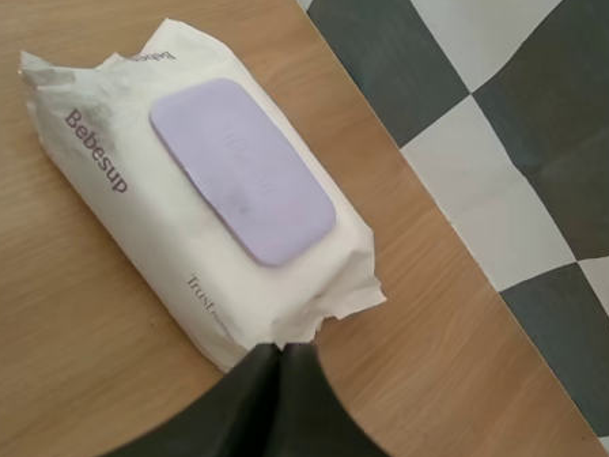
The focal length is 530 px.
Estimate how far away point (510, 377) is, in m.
0.440
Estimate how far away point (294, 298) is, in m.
0.284
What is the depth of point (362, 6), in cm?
44.9
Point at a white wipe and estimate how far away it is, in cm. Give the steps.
Location: (235, 303)
Edges: (108, 60), (316, 329)
Size in pixels = √((316 − 108)² + (329 − 60)²) = 340 px
True size ≈ 19.1 cm
Distance from the camera = focal length × true size ÷ size in pixels = 530 × 19.1 ÷ 340 = 29.8 cm
